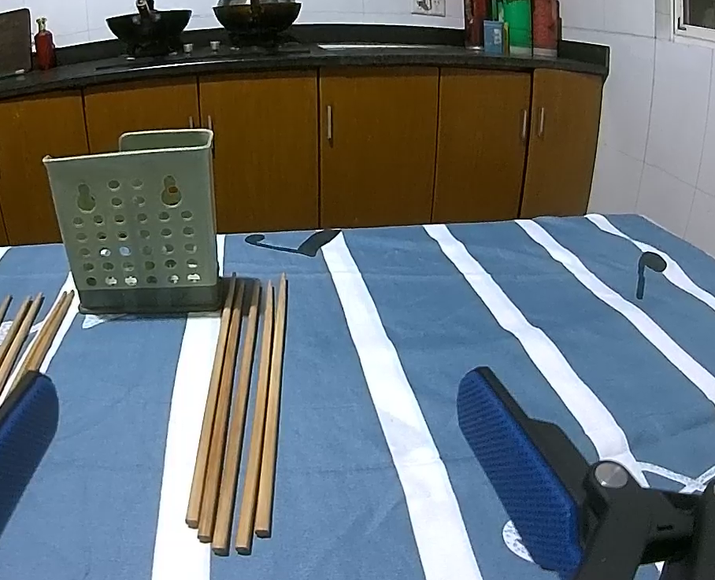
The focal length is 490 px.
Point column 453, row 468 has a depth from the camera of 268 mm.
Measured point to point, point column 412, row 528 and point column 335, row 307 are 220 mm apart.
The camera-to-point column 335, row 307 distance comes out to 415 mm.
